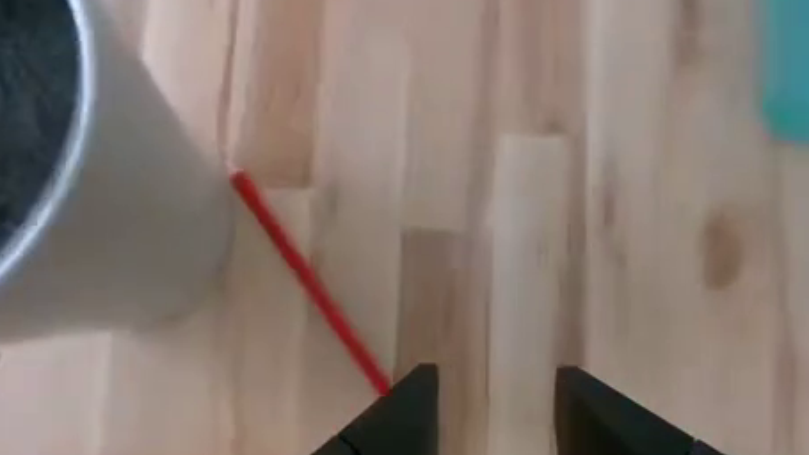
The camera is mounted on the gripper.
Is the red pencil @ 313,290 leftward or rightward of the gripper?
Answer: left
camera to the red pencil @ 313,290 distance pls
Answer: around 0.268 metres
